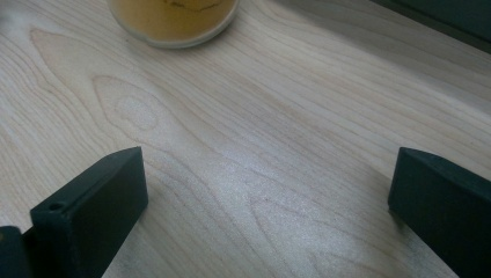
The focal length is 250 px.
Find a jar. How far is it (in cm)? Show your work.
Pixel: (173, 23)
Opposite edges: (119, 23), (228, 23)
Size in the image = 228 - 119 = 109 px
Real size ≈ 5.0 cm
Distance = focal length · real size / size in the image = 250 · 5.0 / 109 = 11.5 cm
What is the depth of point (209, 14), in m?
0.110
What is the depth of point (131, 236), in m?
0.087
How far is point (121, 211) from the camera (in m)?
0.070
